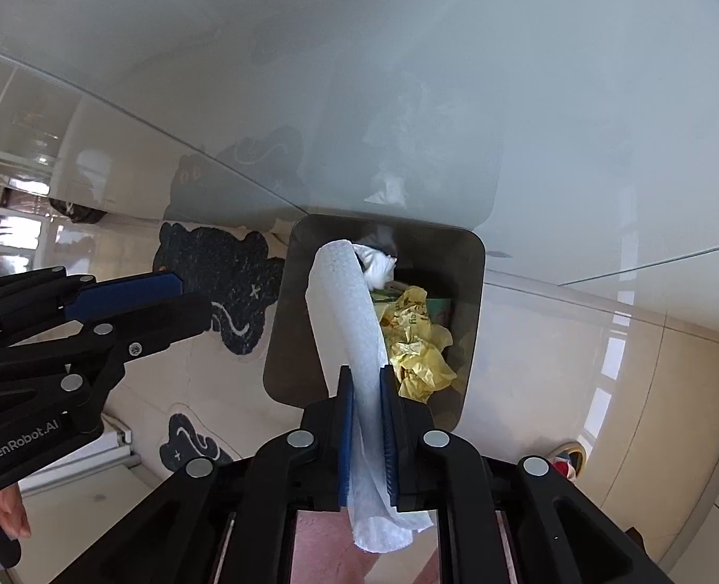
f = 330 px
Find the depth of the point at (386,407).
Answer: 9.5 cm or so.
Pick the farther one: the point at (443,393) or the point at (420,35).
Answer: I think the point at (443,393).
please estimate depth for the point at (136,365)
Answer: The point at (136,365) sits about 92.0 cm away.
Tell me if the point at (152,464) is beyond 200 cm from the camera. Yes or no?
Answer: no
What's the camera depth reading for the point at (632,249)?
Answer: It's about 19.7 cm away.
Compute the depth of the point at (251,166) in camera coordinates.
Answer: Estimated at 23.1 cm.
